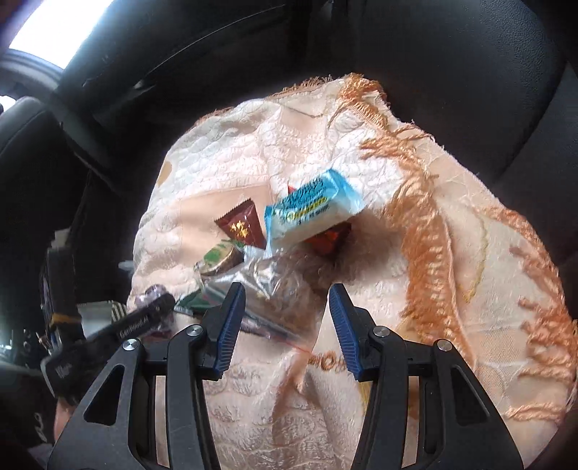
Q: Along the optical axis, what's the offset from the point at (275, 183) to the point at (120, 278)?
A. 0.237 metres
B. 0.117 metres
A: A
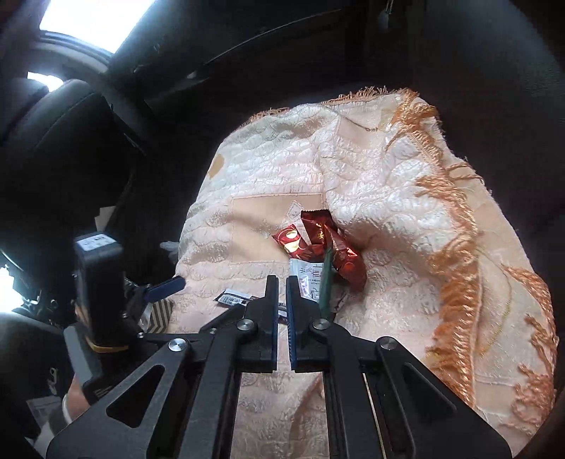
Q: Along the optical axis, what's the offset from the point at (402, 272) to the point at (233, 143)?
A. 0.094 metres
B. 0.161 metres
C. 0.275 metres
A: C
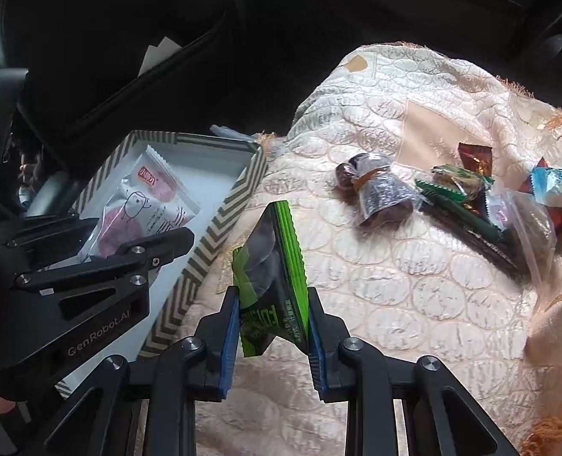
Q: Along the optical axis, what's the offset from the point at (147, 192) to the point at (353, 224)?
A. 0.030 metres
B. 0.133 metres
C. 0.063 metres
A: C
